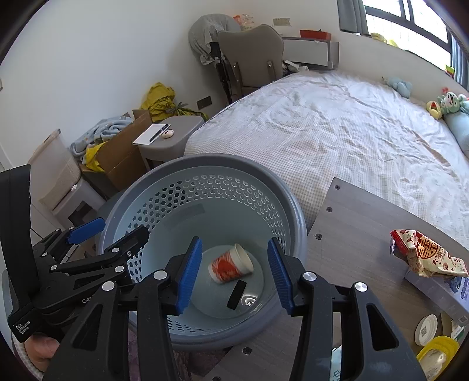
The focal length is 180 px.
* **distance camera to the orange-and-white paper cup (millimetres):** 366
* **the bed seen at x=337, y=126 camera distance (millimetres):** 484
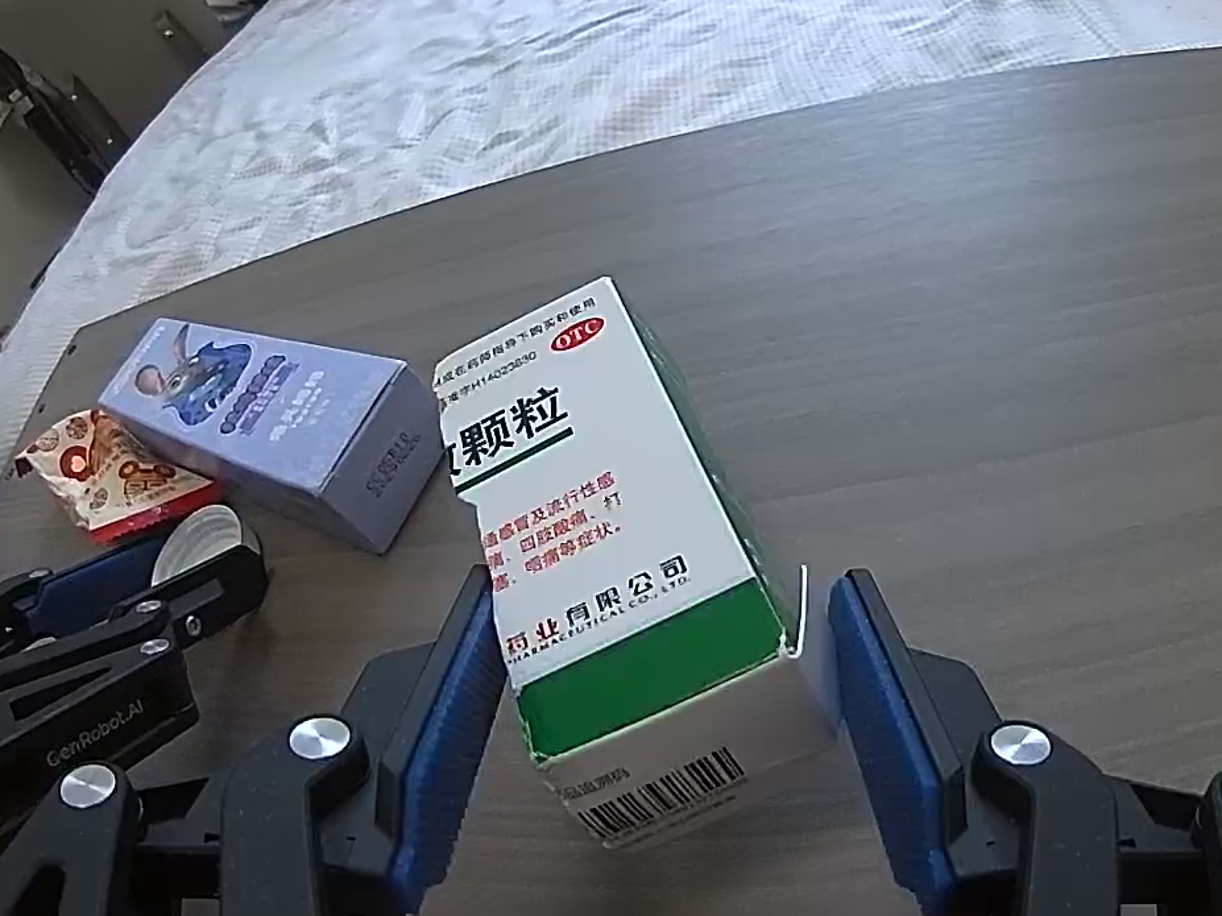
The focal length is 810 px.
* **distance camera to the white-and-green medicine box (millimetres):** 107
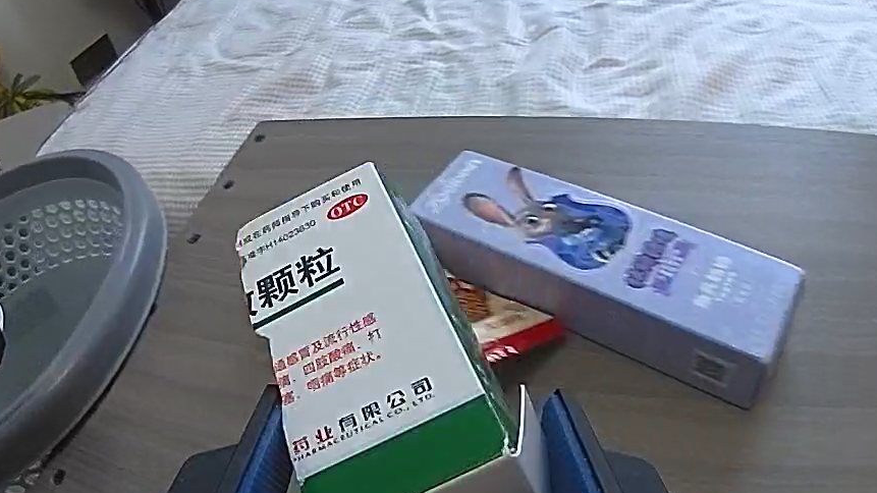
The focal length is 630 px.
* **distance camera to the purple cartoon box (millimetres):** 202
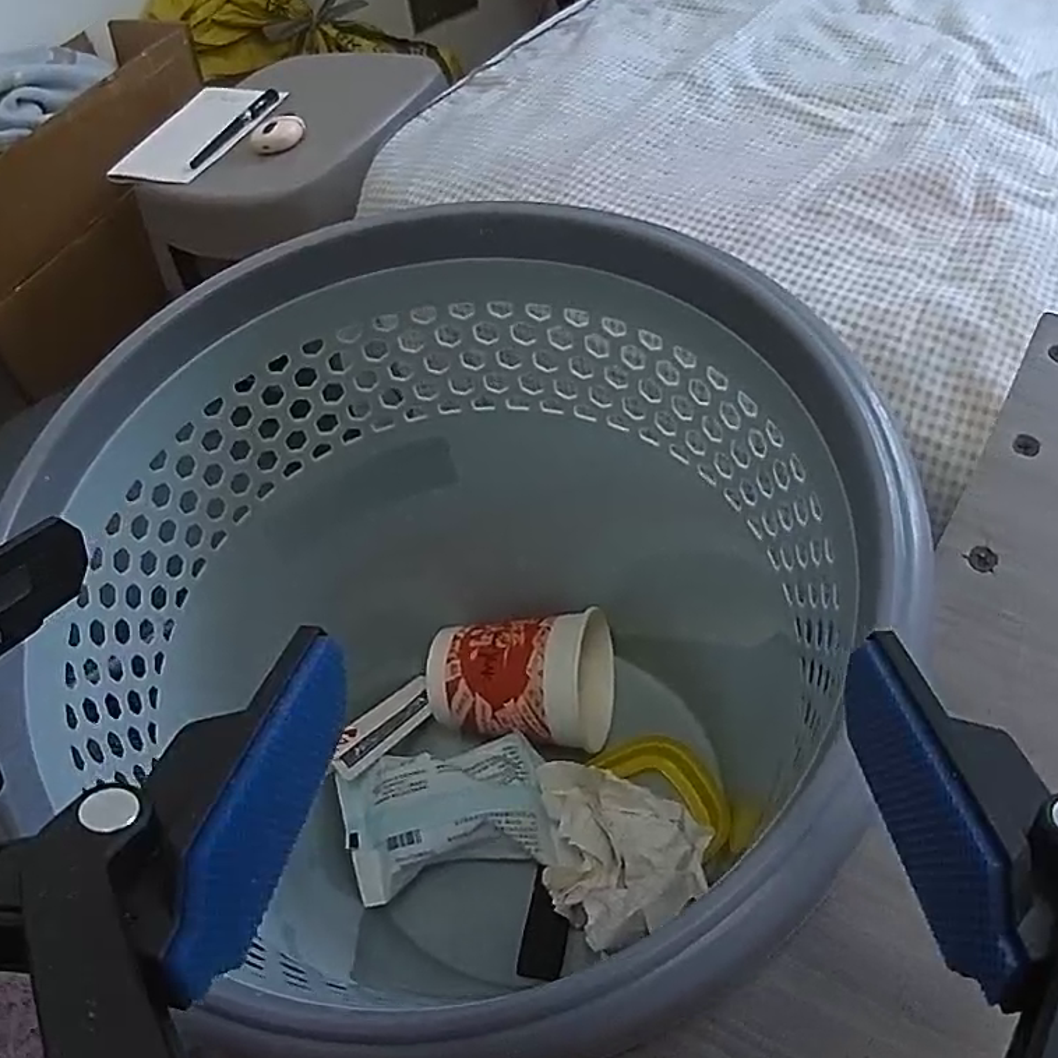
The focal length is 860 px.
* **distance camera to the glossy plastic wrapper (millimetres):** 356
